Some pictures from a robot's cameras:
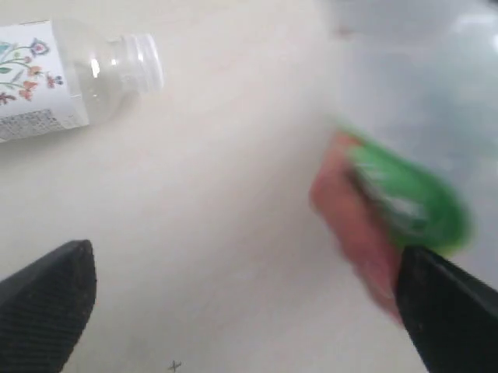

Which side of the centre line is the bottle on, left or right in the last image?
Left.

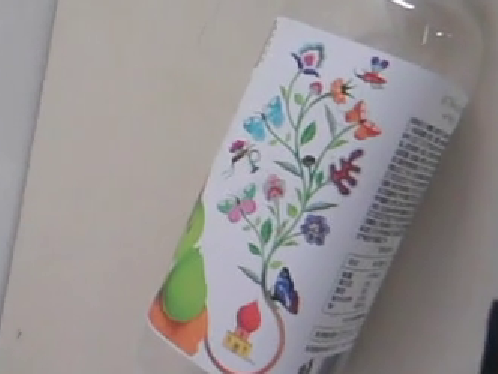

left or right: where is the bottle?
Right.

